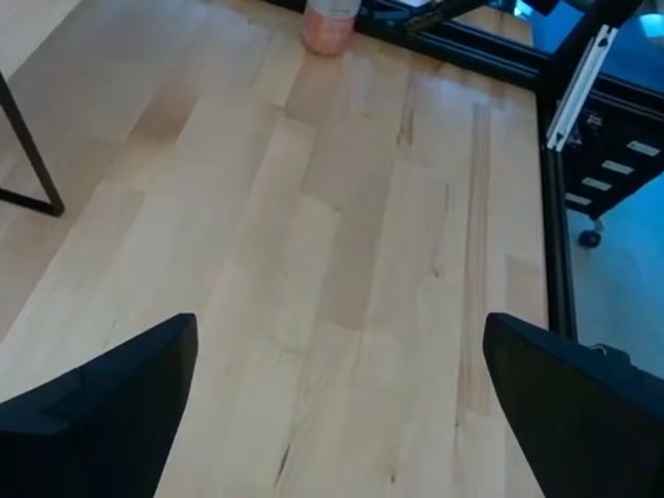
Is the camera closer to the point at x=374, y=361 than to the point at x=284, y=68? Yes or no? yes
depth from camera for the point at x=444, y=289
I need it in cm. Digits only. 45.8
How far is the point at x=270, y=62 from me, looking through this camera, in cm? Digits only. 55.8
So how far away from us is the point at x=451, y=87 in this picture, in cm? Digits only. 62.2
What's the camera's distance to the point at x=461, y=321, in cm? Digits only. 44.5
